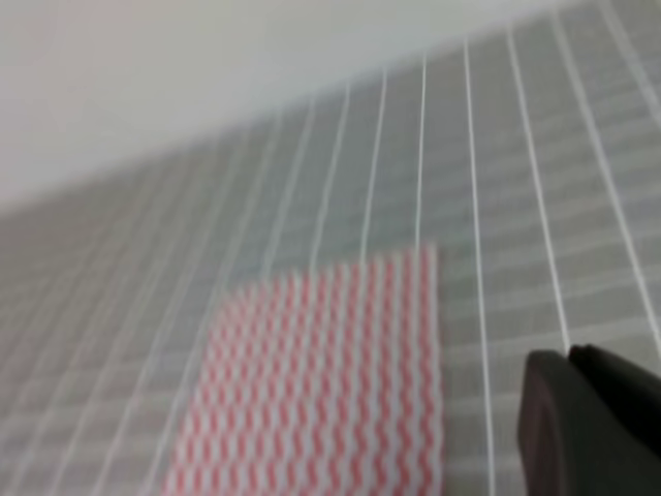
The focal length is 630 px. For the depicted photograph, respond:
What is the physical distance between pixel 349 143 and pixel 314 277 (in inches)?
7.45

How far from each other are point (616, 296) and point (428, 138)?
0.26 meters

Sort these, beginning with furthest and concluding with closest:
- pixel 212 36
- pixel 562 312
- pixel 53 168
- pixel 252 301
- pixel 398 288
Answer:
pixel 53 168, pixel 212 36, pixel 252 301, pixel 398 288, pixel 562 312

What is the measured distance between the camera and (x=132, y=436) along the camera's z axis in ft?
1.56

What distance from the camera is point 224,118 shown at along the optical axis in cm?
81.9

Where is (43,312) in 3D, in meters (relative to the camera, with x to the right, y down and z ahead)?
(-0.293, 0.048, 0.676)

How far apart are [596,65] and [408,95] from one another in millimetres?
181

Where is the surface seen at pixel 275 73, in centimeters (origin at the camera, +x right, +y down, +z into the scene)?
(-5.2, -23.4, 76.4)

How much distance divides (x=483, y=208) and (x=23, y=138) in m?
0.69

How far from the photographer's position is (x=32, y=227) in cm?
86.5

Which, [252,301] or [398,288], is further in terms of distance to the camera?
[252,301]

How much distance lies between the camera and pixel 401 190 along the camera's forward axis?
21.24 inches

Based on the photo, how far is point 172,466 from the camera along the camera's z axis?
435mm

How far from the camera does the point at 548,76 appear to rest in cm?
56.2

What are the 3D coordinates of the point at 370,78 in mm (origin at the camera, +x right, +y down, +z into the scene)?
(59, -217, 722)

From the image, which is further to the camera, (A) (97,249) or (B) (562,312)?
(A) (97,249)

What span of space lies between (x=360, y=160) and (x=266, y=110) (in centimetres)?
23.2

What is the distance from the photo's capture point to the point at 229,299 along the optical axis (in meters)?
0.54

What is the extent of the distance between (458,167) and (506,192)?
61 mm

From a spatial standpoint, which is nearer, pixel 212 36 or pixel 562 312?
pixel 562 312

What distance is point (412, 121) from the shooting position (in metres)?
0.61

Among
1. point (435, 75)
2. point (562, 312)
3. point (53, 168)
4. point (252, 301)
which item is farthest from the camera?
point (53, 168)

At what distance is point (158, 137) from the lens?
0.85 metres
